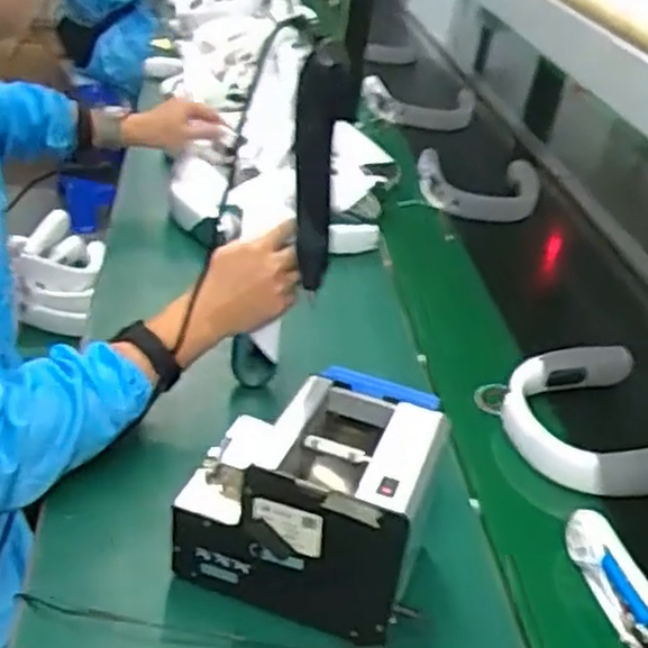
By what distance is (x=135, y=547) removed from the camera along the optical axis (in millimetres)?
698

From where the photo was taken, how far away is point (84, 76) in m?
2.651

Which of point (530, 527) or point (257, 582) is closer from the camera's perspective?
point (257, 582)

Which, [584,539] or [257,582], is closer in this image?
[257,582]

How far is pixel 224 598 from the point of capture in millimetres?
669

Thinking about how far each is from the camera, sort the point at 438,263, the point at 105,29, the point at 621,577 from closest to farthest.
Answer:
the point at 621,577 → the point at 438,263 → the point at 105,29

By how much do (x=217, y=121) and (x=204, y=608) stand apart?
0.802 meters

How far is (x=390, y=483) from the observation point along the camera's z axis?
597mm

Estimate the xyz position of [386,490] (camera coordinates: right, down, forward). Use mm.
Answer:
(45, 118, 592)

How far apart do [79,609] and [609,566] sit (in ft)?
1.445

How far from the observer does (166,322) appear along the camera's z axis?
80.9 centimetres

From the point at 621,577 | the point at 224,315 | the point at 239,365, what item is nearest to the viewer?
the point at 621,577

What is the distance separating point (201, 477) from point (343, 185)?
2.672ft

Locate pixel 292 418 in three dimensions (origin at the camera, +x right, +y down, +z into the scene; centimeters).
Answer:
(-2.6, 8.0, 70.8)

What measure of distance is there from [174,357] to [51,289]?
2.387 feet

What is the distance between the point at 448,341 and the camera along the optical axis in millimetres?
1229

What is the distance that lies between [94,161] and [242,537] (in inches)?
29.43

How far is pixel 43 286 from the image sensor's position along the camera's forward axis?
1432mm

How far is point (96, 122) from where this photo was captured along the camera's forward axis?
3.972ft

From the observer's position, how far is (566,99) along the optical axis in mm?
2774

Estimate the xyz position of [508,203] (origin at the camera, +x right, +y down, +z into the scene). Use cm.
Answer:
(31.8, -20.7, 143.8)

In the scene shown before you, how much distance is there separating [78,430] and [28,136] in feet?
1.911

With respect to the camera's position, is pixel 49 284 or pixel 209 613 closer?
pixel 209 613
